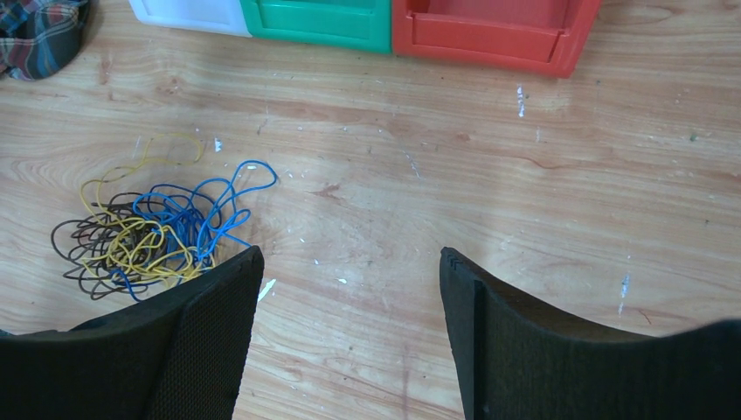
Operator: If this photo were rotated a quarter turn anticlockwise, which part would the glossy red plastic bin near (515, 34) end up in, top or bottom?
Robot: top
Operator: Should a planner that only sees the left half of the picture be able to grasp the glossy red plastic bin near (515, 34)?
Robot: no
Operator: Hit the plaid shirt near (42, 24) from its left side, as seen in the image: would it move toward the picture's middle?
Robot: yes
